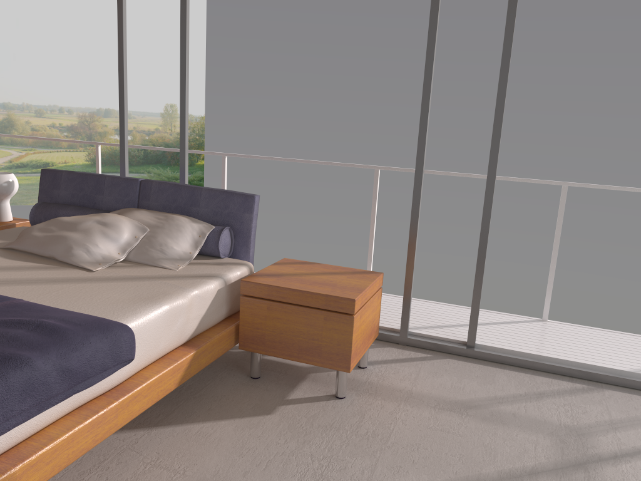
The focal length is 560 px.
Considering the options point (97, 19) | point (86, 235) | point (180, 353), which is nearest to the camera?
point (180, 353)

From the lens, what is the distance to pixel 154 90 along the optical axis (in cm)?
2224

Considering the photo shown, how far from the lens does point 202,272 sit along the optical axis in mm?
2966

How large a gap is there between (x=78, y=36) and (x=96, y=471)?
21716 millimetres

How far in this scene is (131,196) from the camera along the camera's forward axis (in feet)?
11.9

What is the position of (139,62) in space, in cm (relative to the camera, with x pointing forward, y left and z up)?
(2175, 708, 695)

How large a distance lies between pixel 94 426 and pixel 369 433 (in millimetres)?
1202

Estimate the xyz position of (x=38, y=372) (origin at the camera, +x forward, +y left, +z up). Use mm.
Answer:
(1776, 902, -424)

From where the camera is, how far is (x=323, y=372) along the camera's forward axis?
124 inches

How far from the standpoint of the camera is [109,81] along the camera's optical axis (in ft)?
70.0

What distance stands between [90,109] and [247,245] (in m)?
20.4

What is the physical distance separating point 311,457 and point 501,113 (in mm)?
2143

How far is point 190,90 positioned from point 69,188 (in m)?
20.4

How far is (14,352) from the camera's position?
1804 mm

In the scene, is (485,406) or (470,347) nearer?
(485,406)

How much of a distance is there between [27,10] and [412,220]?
21.0 metres

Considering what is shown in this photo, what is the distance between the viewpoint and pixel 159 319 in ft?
7.93

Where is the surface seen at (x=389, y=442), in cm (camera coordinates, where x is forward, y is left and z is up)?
(251, -31, -91)

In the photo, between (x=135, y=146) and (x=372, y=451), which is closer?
(x=372, y=451)

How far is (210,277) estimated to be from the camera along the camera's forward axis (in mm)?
2889

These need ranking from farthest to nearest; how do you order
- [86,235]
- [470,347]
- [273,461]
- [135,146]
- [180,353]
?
[135,146] → [470,347] → [86,235] → [180,353] → [273,461]

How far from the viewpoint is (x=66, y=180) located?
381cm

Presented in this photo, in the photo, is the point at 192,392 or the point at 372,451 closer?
the point at 372,451
